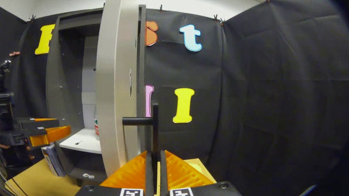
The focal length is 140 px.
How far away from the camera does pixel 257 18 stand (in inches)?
29.16

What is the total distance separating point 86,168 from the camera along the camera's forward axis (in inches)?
20.66

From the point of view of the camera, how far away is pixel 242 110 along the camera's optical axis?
3.167ft

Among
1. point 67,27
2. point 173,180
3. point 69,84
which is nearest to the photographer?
point 173,180

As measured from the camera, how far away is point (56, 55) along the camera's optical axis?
1.293 feet

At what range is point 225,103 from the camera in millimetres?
1136

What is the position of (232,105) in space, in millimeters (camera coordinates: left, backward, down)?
(-477, -1060, 73)

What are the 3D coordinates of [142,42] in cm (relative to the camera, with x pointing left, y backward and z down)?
(10.2, -42.0, -21.1)

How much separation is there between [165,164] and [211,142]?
1.225 metres

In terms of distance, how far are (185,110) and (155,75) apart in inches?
15.27

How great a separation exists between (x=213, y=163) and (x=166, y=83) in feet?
3.167

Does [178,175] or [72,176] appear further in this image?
[72,176]

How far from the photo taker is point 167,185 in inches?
2.82

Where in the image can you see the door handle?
(155, 126)

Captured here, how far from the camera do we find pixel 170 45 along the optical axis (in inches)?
39.83

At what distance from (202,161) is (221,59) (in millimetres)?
1087

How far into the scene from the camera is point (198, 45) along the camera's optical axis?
3.538ft

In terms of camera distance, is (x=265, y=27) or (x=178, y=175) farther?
(x=265, y=27)
